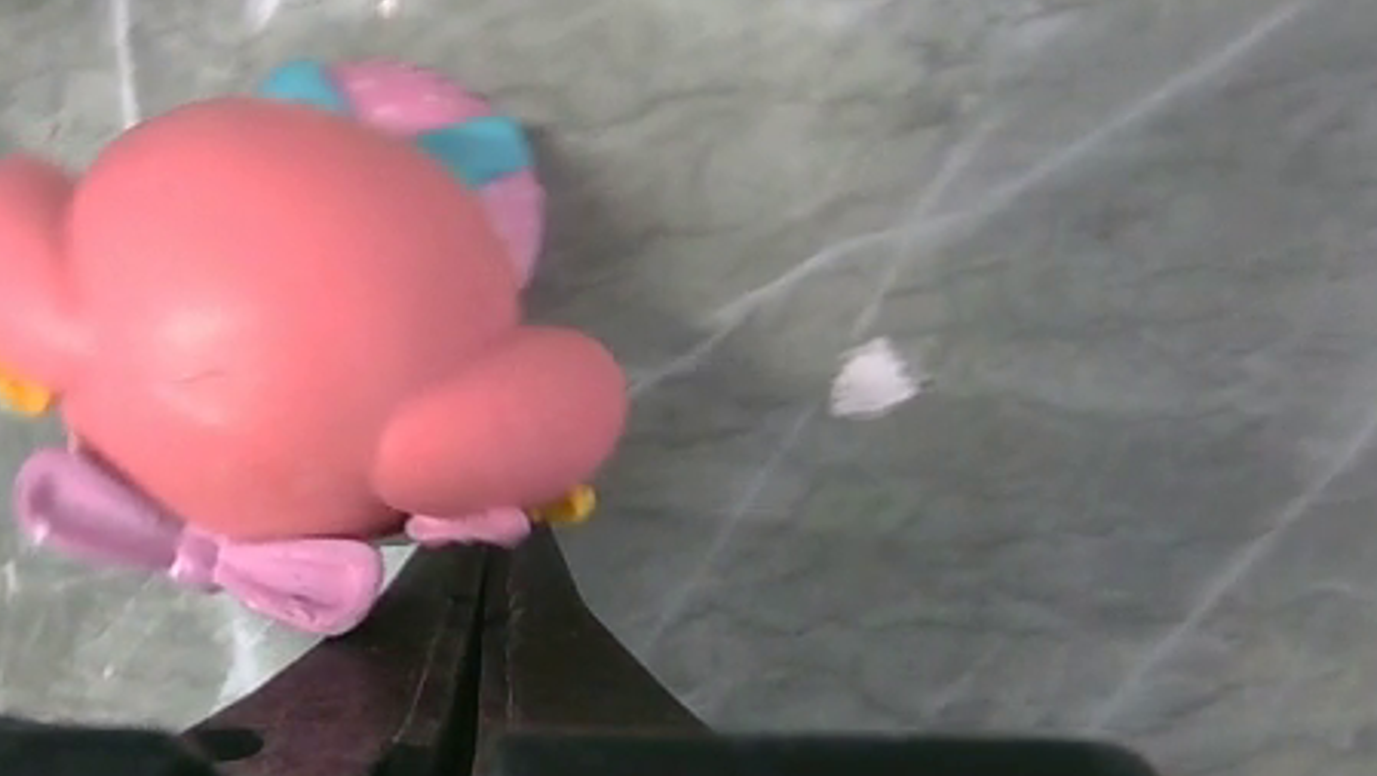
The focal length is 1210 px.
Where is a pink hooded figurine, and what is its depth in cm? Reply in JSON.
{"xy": [259, 308], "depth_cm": 9.6}
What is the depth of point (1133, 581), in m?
0.140
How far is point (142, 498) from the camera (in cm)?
10.7
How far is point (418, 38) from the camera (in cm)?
13.4
